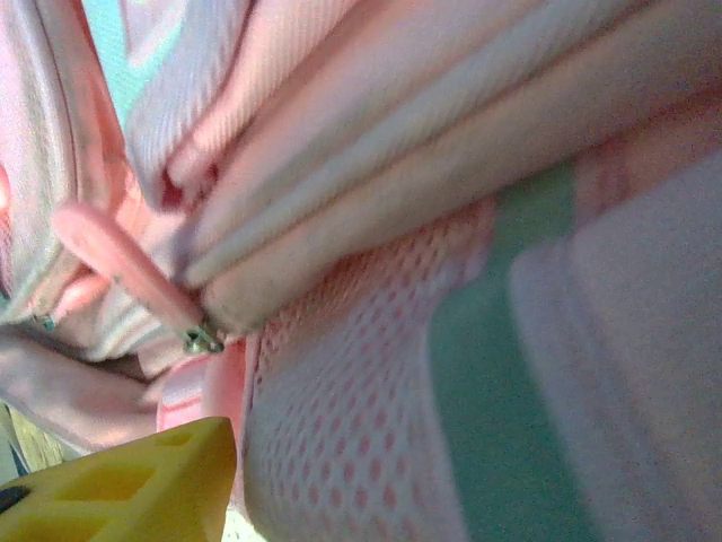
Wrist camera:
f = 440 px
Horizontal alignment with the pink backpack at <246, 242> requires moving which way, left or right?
Left
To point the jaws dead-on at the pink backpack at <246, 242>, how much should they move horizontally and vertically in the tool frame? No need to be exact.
Left: 0.03 m, up: 0.04 m
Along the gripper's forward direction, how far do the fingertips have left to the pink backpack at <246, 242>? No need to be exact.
About 0.02 m
